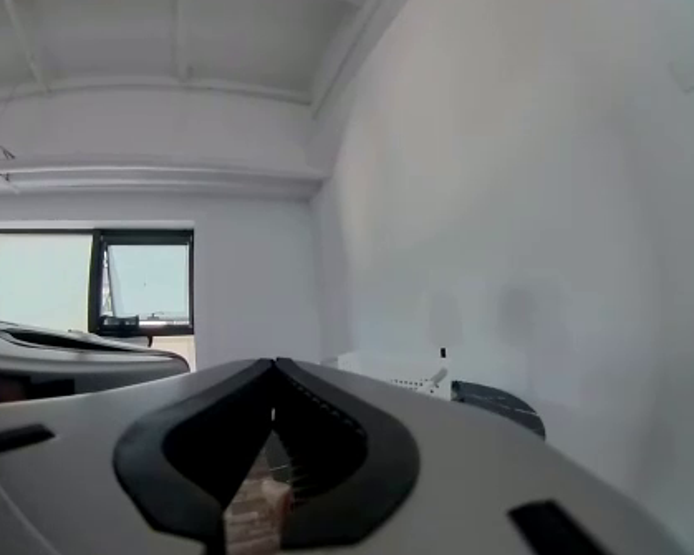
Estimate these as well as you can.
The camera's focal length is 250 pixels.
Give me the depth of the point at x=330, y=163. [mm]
Depth: 1796 mm.
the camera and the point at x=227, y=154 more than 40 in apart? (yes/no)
yes
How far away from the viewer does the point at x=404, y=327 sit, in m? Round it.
That's 1.33 m.
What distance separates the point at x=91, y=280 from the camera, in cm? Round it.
141 cm.
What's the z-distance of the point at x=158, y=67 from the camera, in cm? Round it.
The point at x=158, y=67 sits about 136 cm away.
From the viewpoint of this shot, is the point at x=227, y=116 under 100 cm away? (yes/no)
no
